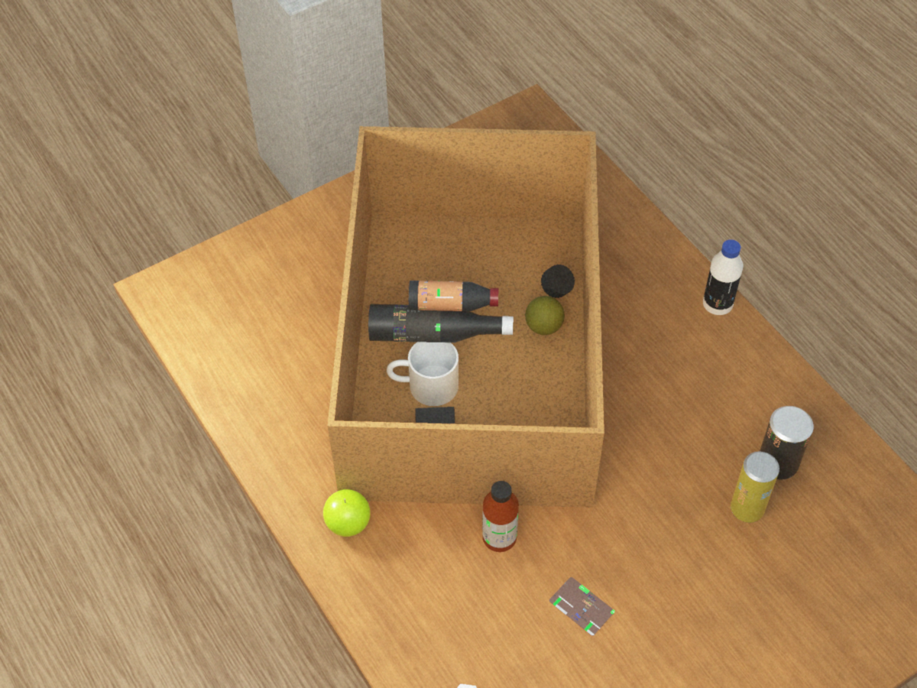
How far does the camera sit from the card at (x=581, y=606)? In metres, please. No need to be exact. Number only.
2.1
How far is the can at (x=788, y=439) from me, looking through this camera? In metres, please. No need to be exact. Number only.
2.1
Is the gap between the camera and the cap at (x=557, y=280) smaller than 3.4 m? True or false?
True
